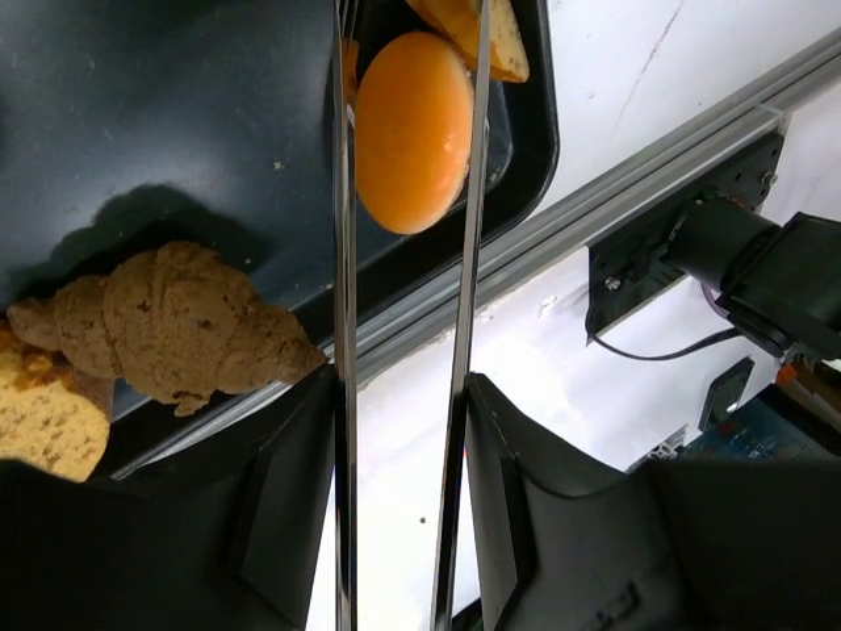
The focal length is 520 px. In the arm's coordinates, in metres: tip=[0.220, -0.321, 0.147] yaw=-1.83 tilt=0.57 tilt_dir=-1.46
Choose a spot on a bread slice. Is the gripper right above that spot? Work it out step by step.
Bread slice: pixel (54, 406)
Going straight down, the gripper lands at: (264, 199)
Gap right in the image ≈ -0.110 m
Gap up in the image ≈ -0.059 m
Image right, in the arm's axes = (cos(yaw), sin(yaw)) = (cos(-1.83), sin(-1.83)) = (-0.256, -0.967)
Image up, in the arm's axes = (-sin(yaw), cos(yaw)) = (0.967, -0.256)
Move = gap right × image right + gap up × image up = -0.110 × (-0.256, -0.967) + (-0.059) × (0.967, -0.256) = (-0.029, 0.121) m
Goal = tip + move = (0.220, -0.321) + (-0.029, 0.121) = (0.191, -0.200) m
Length of the move = √((-0.029)² + 0.121²) = 0.124 m
Lined up (within 0.02 m)? 0.124 ≥ 0.02, so no
